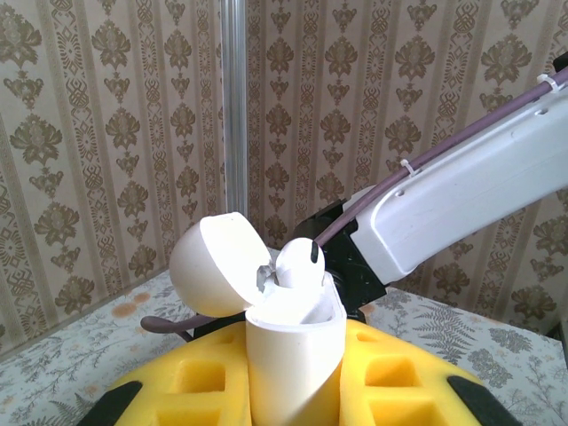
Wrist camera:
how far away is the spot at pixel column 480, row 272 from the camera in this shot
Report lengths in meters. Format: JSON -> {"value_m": 0.660}
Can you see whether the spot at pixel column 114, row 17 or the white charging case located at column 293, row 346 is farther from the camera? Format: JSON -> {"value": "spot at pixel column 114, row 17"}
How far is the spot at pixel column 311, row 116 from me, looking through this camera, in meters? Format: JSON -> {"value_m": 0.749}
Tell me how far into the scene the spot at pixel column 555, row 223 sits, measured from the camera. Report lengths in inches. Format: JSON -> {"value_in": 22.6}
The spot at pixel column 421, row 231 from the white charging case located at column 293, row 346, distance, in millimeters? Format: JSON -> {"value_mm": 192}
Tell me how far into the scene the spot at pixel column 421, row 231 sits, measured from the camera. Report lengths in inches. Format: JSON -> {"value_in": 9.2}
